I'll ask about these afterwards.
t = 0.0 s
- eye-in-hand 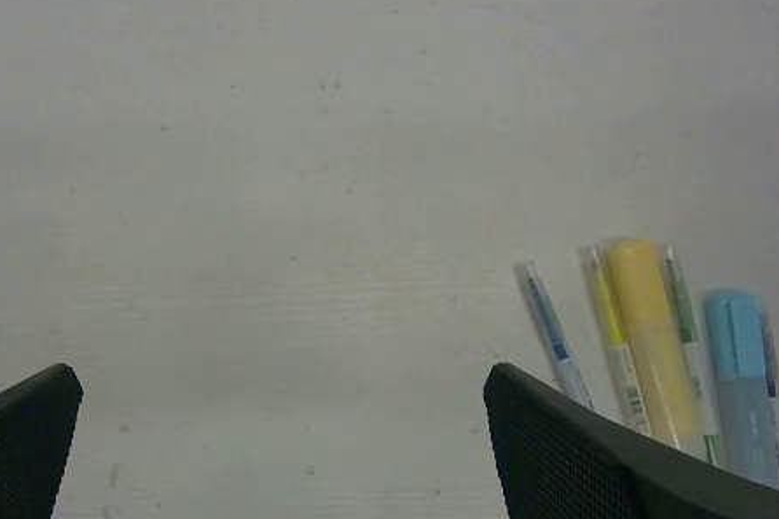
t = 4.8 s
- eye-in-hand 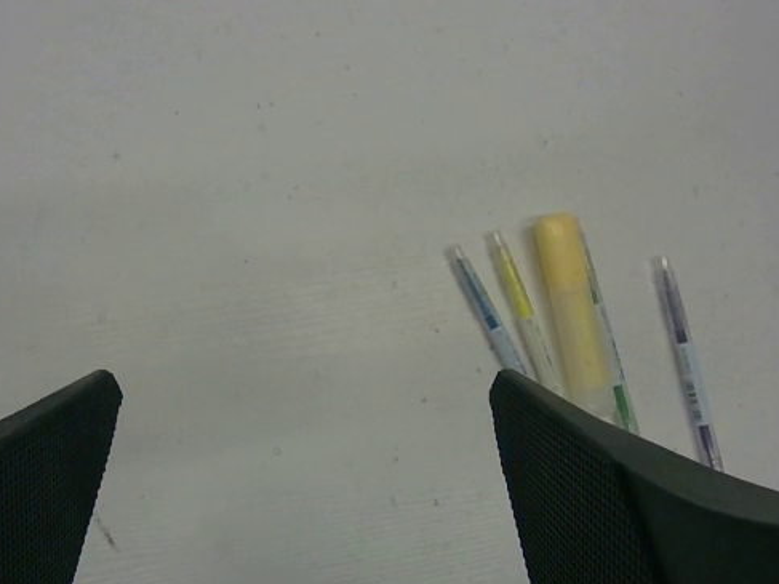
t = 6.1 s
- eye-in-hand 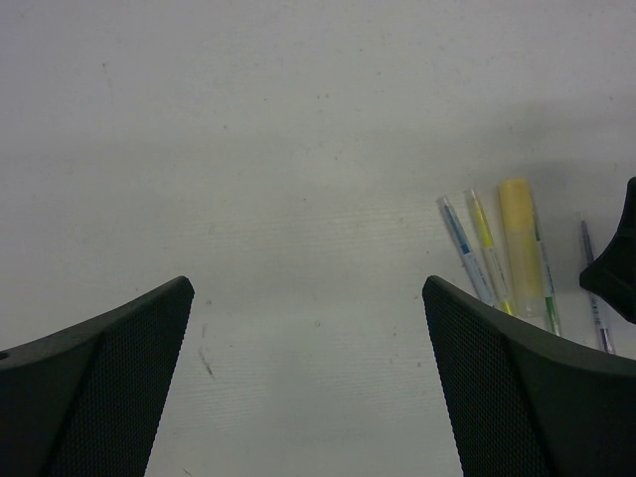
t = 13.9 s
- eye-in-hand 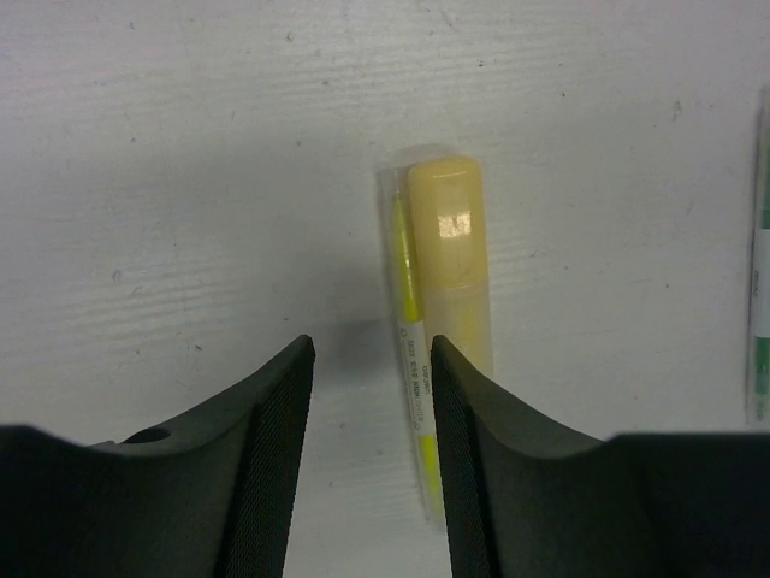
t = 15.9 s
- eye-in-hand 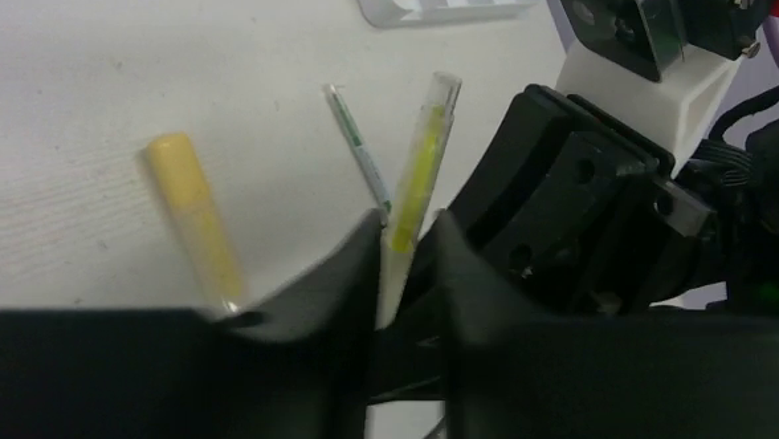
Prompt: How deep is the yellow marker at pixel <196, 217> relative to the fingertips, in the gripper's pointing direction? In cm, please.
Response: 9.3 cm

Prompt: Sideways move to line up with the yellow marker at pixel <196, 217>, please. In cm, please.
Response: left 12.7 cm

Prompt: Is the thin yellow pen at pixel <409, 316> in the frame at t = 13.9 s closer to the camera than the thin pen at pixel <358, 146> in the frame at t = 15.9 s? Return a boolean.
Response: true

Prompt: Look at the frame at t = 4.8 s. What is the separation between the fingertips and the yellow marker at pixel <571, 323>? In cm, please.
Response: 25.1 cm

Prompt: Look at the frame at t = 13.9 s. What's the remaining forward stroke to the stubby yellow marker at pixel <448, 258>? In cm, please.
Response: 3.1 cm

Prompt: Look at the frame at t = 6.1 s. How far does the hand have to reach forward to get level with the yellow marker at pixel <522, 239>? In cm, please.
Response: 13.5 cm

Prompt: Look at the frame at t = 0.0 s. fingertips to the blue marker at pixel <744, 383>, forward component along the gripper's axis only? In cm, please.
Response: 11.8 cm

